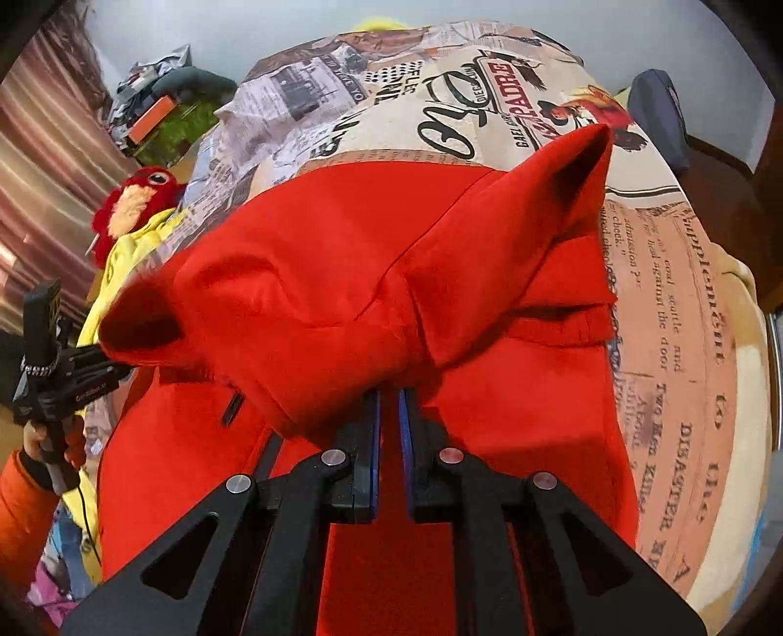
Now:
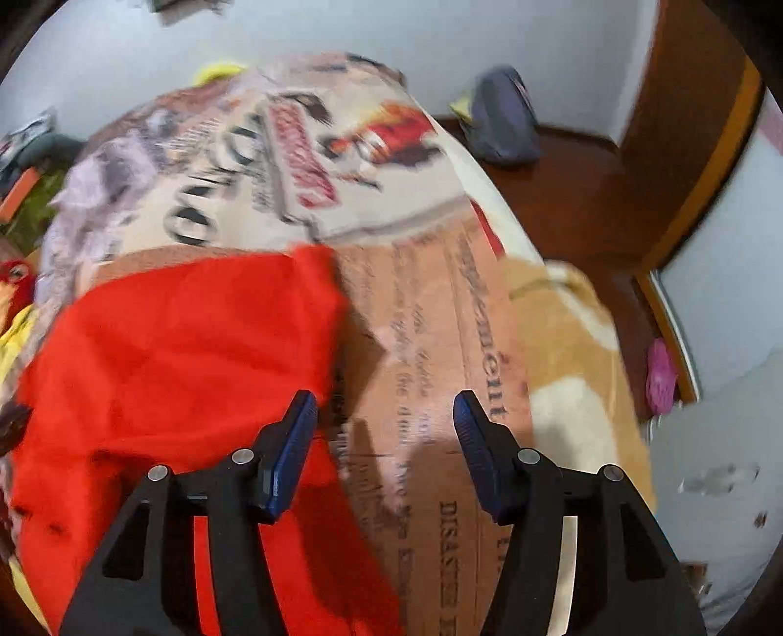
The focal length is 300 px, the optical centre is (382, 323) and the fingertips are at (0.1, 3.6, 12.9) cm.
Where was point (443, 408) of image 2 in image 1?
[688, 343]
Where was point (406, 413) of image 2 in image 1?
[665, 342]
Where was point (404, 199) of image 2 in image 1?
[630, 174]
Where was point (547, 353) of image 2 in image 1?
[743, 323]
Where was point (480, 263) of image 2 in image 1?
[701, 242]
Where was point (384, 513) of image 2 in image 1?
[642, 429]
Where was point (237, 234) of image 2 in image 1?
[499, 158]
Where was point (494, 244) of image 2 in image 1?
[704, 230]
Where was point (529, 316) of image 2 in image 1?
[730, 292]
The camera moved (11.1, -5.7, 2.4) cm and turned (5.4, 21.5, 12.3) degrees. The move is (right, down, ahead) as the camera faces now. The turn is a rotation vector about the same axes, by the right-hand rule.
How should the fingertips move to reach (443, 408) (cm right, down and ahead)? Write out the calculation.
Same point in image 1: (688, 343)
Lens distortion: too large to triangulate
Estimated depth ≈ 16.0 cm
Right of the camera ≈ 3.4 cm
Down from the camera ≈ 4.7 cm
Offset = (right, down, depth) - fingertips = (3.4, 4.7, 16.0) - (0.1, 3.6, 12.9) = (3.3, 1.1, 3.1) cm
Would the fingertips close on that exact spot? no
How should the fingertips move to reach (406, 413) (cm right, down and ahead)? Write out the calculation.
Same point in image 1: (665, 342)
Lens distortion: too large to triangulate
Estimated depth ≈ 16.5 cm
Right of the camera ≈ 1.4 cm
Down from the camera ≈ 5.1 cm
Offset = (right, down, depth) - fingertips = (1.4, 5.1, 16.5) - (0.1, 3.6, 12.9) = (1.3, 1.5, 3.6) cm
Would the fingertips close on that exact spot? no
